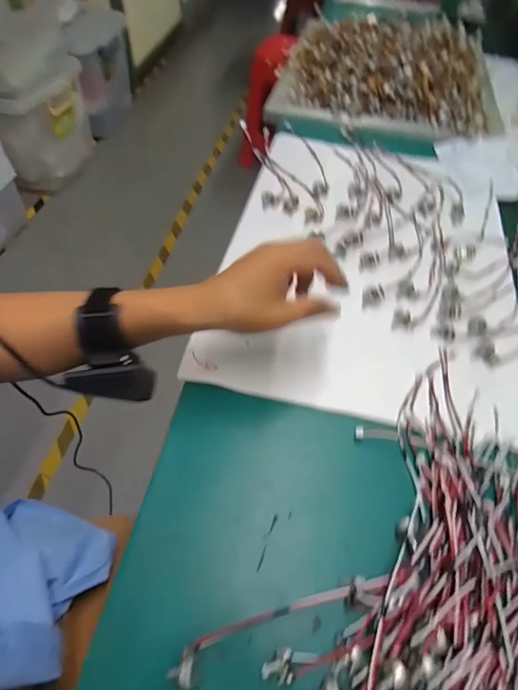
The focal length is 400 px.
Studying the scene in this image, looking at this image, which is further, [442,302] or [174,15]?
[174,15]

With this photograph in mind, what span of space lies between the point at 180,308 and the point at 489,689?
12.64 inches

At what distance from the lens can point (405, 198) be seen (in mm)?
575

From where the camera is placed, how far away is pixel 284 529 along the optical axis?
31.6 cm

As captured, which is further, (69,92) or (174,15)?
(174,15)

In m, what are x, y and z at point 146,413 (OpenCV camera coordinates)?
(-0.291, 0.176, 1.037)

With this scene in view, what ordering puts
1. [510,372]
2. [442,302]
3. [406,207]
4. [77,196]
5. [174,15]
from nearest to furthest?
[510,372] → [442,302] → [406,207] → [77,196] → [174,15]

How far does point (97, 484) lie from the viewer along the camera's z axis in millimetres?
1030

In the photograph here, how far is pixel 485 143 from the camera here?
644mm

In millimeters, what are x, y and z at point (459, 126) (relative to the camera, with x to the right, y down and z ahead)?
(334, -364, 659)

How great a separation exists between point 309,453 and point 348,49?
2.539ft

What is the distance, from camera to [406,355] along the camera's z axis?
0.413m

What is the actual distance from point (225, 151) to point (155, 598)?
5.832 ft

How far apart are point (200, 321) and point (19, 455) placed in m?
0.949

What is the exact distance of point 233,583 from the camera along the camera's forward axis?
0.292 m

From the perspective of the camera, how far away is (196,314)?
318 mm

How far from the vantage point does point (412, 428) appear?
0.360 meters

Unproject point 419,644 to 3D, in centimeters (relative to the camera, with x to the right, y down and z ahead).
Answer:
(9.9, 18.5, 24.3)

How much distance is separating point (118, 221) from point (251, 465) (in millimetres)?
1736

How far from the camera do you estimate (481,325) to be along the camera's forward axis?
0.429m

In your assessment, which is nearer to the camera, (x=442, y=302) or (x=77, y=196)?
(x=442, y=302)

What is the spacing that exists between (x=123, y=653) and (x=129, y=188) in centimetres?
197.1

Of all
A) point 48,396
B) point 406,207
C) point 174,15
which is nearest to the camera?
point 406,207
